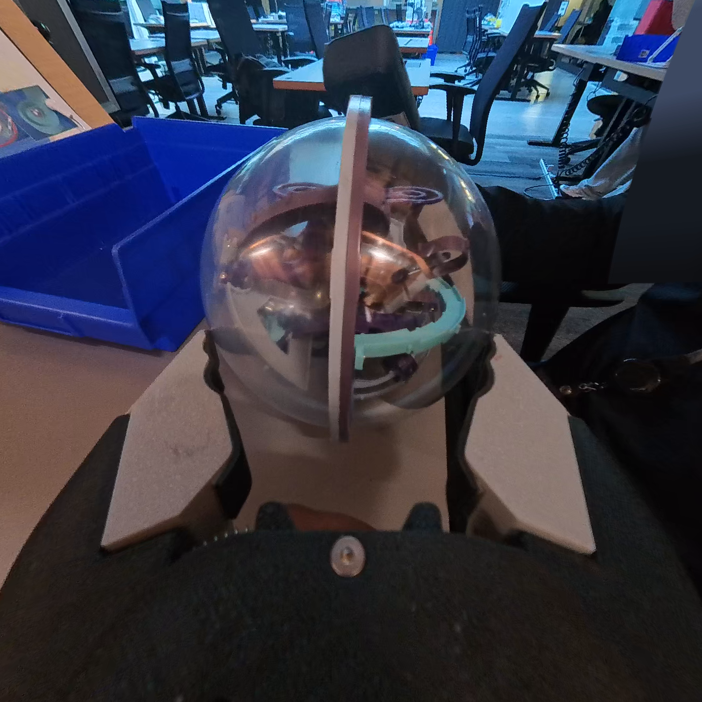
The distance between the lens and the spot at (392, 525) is 170 millimeters.
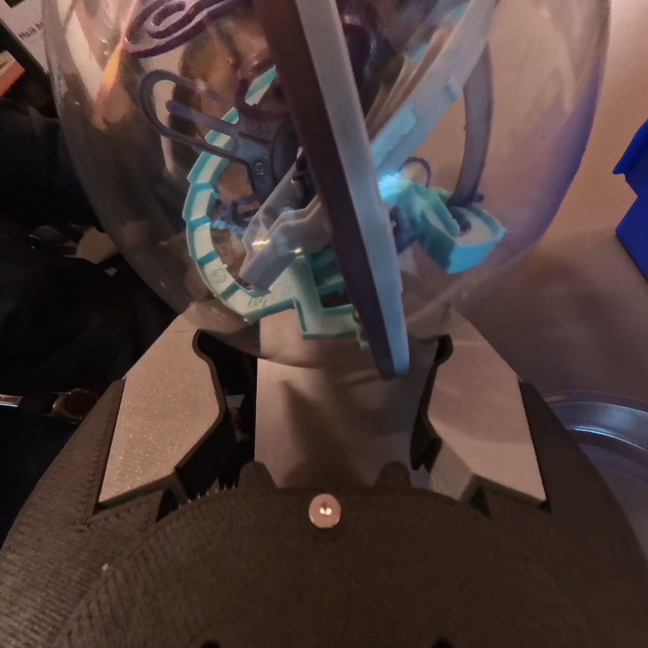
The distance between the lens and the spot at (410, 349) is 162 millimeters.
